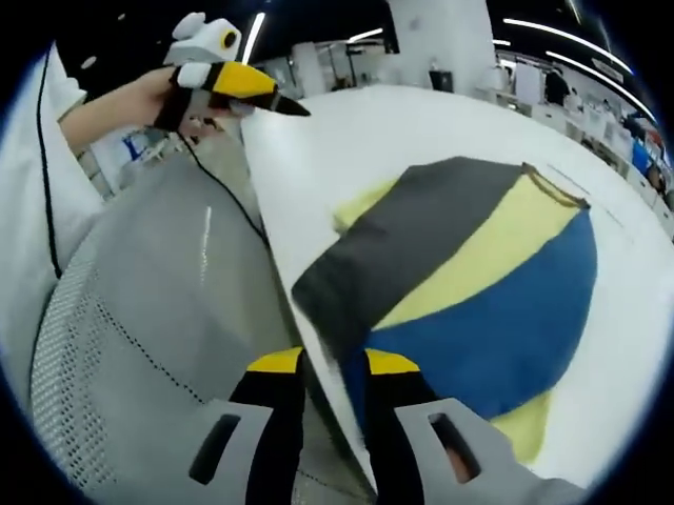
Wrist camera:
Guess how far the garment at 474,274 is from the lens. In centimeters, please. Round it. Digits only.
17

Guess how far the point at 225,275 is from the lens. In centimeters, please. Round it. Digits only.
25

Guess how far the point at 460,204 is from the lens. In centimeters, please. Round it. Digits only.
21

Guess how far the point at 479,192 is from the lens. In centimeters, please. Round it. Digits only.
23

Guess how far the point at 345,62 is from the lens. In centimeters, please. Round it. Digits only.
535

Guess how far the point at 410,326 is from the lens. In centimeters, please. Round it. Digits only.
14

